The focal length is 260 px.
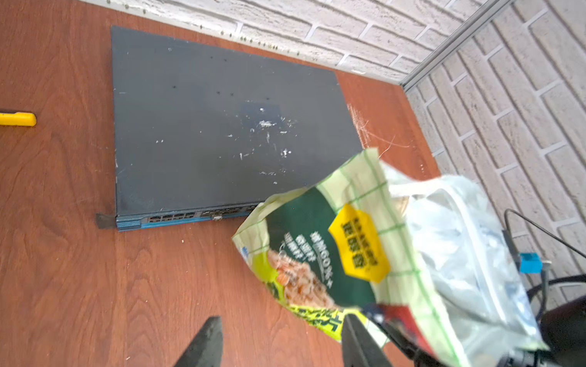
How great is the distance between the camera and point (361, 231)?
0.546 feet

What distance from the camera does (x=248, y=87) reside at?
45.5 cm

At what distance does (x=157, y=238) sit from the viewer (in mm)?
337

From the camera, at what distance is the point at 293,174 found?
1.409 feet

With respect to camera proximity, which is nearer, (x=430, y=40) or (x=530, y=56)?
(x=530, y=56)

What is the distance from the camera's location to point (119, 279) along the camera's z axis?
0.993 ft

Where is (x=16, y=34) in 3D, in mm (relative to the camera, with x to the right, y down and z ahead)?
(-394, -200, 351)

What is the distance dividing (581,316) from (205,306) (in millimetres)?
370

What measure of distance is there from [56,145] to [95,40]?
19.1 cm

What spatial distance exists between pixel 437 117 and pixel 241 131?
0.676 meters

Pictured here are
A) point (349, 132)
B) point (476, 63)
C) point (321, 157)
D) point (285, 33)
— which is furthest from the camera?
point (476, 63)

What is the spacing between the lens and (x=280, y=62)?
0.525 metres

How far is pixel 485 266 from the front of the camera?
19.1cm

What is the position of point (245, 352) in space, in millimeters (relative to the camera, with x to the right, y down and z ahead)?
(-62, 203, 338)

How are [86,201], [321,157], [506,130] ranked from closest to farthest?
[86,201], [321,157], [506,130]

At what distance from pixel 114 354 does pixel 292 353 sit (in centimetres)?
21.6

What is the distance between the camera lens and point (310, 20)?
0.585 m

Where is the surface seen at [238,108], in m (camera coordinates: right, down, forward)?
(-0.091, -0.118, 0.427)

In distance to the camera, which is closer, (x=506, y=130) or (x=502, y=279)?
(x=502, y=279)

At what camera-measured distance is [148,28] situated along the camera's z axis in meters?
0.464

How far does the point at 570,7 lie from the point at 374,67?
406mm

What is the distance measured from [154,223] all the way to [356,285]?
27.7cm

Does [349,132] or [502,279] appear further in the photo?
[349,132]
